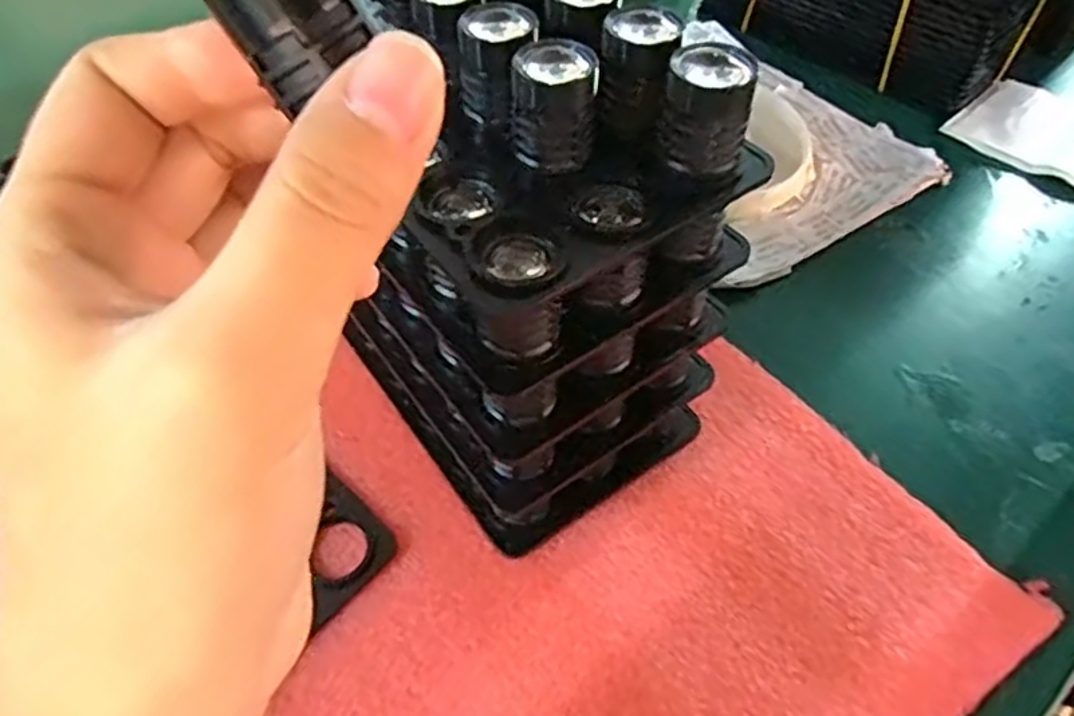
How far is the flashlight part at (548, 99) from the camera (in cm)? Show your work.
Endpoints: (556, 39), (551, 173)
Real span ≈ 3.8 cm
Span in the image = √((556 - 551)² + (173 - 39)²) = 134 px
Focal length ≈ 780 px
Depth = focal length · real span / span in the image = 780 · 3.8 / 134 = 22.1 cm
